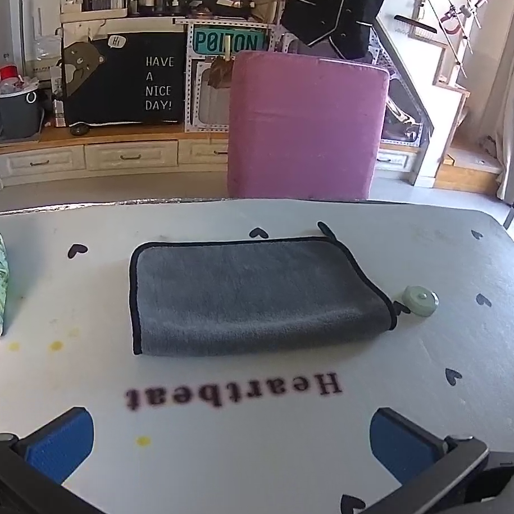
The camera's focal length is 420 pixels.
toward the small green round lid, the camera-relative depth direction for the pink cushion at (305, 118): closer
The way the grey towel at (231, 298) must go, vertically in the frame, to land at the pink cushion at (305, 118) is up.
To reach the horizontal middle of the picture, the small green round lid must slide left.
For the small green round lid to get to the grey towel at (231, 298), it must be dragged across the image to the left.
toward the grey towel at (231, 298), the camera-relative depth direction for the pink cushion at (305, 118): closer
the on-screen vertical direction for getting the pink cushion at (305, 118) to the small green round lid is down
